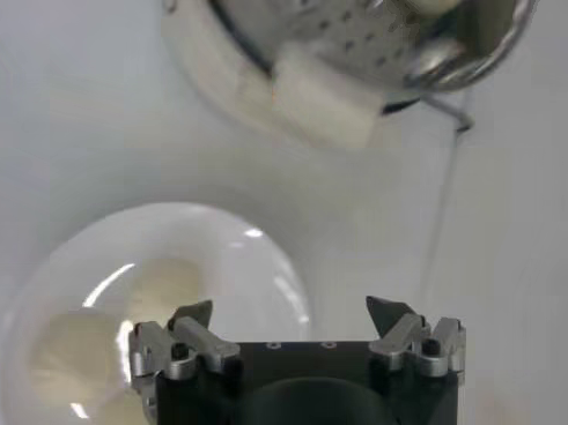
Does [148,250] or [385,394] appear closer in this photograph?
[385,394]

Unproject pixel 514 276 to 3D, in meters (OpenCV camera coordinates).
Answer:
(0.288, 0.080, 0.479)

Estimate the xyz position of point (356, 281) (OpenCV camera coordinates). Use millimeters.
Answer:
(94, 90, 497)

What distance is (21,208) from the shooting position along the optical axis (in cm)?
34.1

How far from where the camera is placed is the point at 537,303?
1.553 feet

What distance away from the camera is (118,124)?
0.377 meters

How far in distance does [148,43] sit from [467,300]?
48.0 centimetres

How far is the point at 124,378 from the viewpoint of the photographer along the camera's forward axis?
0.375 metres

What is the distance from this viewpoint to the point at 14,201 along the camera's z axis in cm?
33.9

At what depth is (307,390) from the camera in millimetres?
131

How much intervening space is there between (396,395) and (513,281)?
419mm

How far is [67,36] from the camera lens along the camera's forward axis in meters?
0.359

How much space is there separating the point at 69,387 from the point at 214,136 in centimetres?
28.8

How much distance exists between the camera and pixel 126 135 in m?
0.380

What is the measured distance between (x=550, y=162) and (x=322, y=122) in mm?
466

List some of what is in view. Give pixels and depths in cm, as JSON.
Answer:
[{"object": "steamer", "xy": [366, 46], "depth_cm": 33.3}, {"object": "plate", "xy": [260, 260], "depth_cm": 42.4}]

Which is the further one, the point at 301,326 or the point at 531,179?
the point at 531,179

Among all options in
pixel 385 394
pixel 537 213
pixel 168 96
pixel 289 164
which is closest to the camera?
pixel 385 394
